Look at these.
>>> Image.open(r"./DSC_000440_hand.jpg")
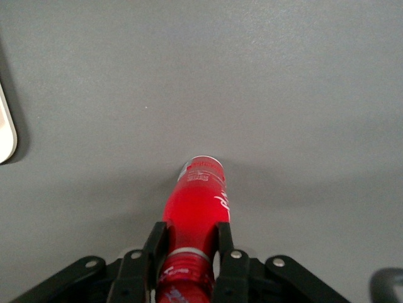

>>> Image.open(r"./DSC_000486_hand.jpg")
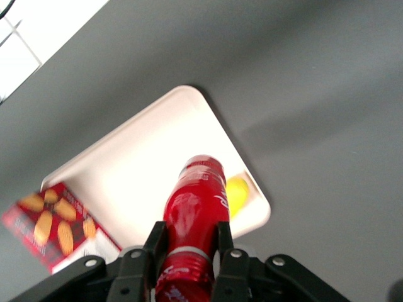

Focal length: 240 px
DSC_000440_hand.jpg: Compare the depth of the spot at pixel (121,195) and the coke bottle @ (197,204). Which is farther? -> spot at pixel (121,195)
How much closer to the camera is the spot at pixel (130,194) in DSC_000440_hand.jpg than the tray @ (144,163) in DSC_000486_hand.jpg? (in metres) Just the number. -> 0.113
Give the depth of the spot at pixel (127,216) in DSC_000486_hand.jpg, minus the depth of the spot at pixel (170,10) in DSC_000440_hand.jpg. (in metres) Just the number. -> 0.182
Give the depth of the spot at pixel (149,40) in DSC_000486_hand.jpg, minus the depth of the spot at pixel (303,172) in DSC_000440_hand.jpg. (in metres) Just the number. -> 0.068
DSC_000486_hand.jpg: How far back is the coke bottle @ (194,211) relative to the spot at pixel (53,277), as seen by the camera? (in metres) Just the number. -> 0.051
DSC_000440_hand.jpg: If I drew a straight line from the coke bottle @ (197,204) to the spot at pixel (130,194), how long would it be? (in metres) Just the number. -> 0.163
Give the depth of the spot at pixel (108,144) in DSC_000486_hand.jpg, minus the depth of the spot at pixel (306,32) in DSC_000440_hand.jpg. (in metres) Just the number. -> 0.149
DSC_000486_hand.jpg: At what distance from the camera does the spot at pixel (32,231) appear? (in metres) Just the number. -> 0.351
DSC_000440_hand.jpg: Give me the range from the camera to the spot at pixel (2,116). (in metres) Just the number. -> 0.265
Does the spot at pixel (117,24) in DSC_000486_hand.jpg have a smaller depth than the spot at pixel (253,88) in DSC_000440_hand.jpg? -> No.
